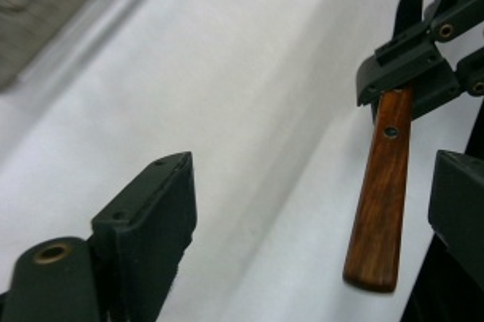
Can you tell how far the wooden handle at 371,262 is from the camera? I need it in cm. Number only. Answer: 11.0
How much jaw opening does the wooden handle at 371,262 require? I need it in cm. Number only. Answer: 1.3
